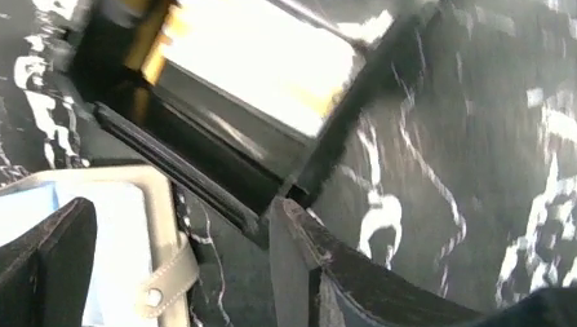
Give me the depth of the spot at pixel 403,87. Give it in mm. 269
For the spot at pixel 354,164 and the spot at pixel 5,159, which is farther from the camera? spot at pixel 5,159
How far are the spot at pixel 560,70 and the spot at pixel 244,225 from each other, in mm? 152
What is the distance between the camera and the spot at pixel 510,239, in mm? 276
